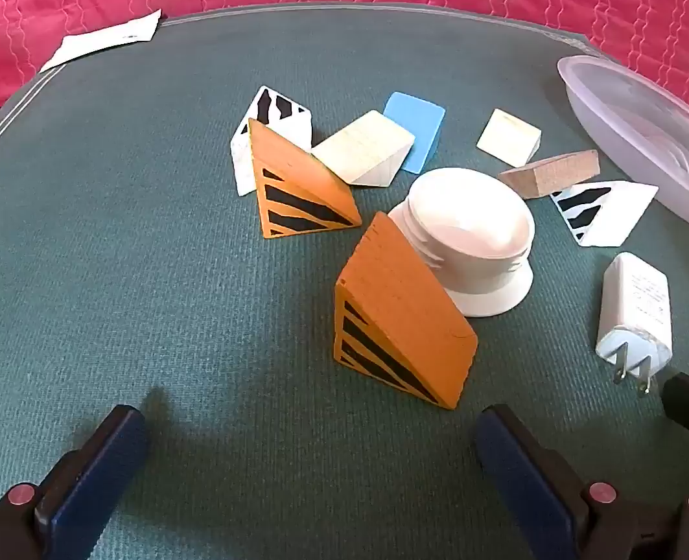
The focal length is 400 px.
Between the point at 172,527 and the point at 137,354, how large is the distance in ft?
0.197

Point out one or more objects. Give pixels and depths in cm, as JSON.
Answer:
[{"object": "orange striped wedge", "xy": [402, 317], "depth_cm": 10.4}, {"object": "green desk", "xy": [116, 258], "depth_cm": 14.8}]

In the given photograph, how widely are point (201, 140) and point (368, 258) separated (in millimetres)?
155

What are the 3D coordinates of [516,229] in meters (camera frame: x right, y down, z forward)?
(0.065, -0.019, 0.139)

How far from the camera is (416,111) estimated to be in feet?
0.611

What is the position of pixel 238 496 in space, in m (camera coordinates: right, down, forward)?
(-0.029, 0.060, 0.096)

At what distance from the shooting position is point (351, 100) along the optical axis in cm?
24.1

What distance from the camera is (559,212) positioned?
0.182 m

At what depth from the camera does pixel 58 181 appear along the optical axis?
0.603 feet

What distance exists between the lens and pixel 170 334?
0.420ft

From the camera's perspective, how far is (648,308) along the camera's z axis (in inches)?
4.69

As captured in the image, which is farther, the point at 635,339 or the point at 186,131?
the point at 186,131

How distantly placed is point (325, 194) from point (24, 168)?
0.699 ft

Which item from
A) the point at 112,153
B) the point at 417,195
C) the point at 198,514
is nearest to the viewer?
the point at 198,514

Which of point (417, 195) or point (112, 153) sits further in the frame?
point (112, 153)

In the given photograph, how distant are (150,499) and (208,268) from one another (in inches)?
3.44

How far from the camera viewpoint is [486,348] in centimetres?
13.1

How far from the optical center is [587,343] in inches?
5.27
